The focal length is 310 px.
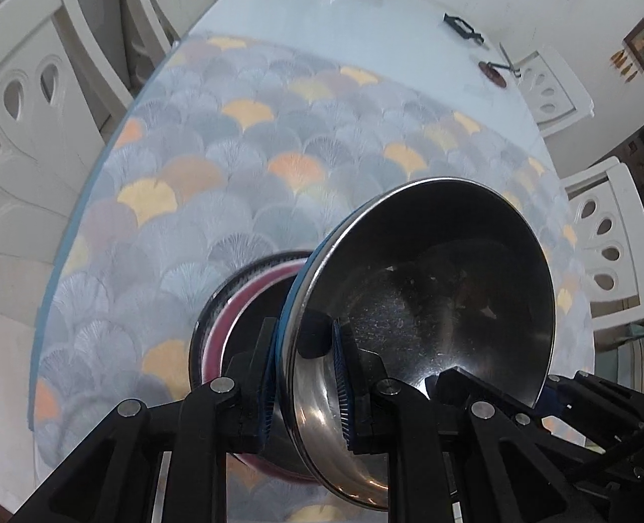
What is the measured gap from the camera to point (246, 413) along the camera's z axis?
0.072 meters

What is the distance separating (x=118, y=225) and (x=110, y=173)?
56 mm

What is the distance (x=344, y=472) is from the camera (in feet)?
0.320

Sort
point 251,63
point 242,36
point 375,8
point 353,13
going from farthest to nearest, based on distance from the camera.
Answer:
point 375,8 → point 353,13 → point 242,36 → point 251,63

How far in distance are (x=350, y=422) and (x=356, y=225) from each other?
6.0 centimetres

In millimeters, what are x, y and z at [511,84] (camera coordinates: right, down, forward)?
(537, -481, 634)

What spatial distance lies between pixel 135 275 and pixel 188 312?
54mm

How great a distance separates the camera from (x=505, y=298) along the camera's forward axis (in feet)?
0.427

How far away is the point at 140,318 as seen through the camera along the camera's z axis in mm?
207

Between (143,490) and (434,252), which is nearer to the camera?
(143,490)

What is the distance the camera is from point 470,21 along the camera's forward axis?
0.747 meters

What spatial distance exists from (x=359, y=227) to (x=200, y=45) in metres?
0.387

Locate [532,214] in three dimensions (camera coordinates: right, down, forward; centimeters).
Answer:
(34.6, -7.3, 41.4)

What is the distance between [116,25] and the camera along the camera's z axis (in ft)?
2.340

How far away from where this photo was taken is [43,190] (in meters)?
0.251

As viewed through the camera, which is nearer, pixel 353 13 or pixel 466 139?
pixel 466 139

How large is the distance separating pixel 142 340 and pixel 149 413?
167mm

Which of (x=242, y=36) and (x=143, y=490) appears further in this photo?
(x=242, y=36)

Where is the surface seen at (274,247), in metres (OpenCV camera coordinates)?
(-0.041, -0.012, 0.261)

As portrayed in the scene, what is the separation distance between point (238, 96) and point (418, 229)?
11.06 inches

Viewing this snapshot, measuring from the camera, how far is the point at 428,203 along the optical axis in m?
0.117

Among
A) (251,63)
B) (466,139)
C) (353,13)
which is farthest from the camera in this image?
(353,13)

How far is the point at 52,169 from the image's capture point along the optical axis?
258mm
